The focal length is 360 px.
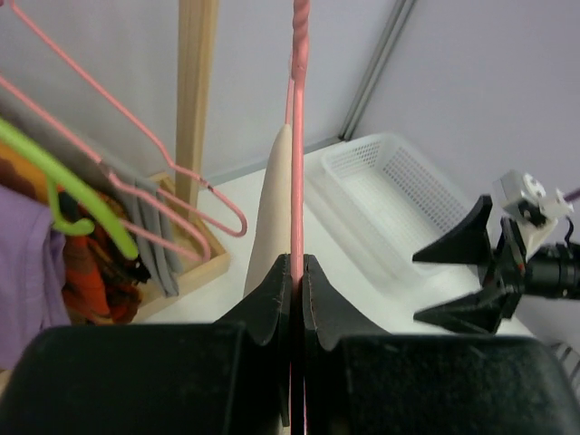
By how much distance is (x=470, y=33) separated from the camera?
695 mm

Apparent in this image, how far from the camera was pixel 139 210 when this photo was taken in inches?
12.96

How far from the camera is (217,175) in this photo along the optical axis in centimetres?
81.8

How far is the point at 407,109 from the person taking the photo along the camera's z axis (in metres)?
0.866

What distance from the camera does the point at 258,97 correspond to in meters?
0.721

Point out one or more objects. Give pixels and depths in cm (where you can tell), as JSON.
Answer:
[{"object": "hanger", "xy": [296, 136]}, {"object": "trousers", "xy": [276, 208]}, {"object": "purple garment", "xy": [23, 263], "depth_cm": 26.2}]

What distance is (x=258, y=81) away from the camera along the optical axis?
0.686 m

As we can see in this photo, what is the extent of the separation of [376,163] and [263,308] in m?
0.894

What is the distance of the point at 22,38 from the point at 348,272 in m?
0.631

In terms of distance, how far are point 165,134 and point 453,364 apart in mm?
684

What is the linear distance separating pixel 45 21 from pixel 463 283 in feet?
2.834

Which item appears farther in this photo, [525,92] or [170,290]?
[525,92]

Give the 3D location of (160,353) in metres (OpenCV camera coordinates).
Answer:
(-0.012, 0.013, 0.033)

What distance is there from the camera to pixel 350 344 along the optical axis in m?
0.033

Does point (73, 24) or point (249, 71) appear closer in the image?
point (73, 24)

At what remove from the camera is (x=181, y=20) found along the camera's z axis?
0.376 metres

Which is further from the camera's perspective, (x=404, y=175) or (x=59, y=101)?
(x=404, y=175)

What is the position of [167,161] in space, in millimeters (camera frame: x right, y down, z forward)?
(-251, -111, 694)
